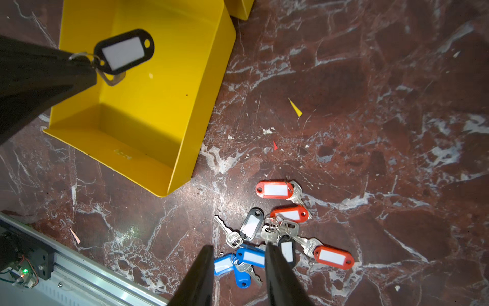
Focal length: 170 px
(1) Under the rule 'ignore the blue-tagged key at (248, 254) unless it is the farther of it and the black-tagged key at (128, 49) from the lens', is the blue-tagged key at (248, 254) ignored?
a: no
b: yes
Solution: a
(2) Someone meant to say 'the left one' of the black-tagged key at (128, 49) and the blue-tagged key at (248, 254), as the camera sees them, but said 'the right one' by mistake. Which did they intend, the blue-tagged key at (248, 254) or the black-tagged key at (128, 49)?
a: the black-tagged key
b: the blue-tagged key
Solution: a
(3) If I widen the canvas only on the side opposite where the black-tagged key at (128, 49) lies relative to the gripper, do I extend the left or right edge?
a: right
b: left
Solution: a
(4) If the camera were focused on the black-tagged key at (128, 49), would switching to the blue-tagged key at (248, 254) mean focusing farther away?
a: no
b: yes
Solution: b
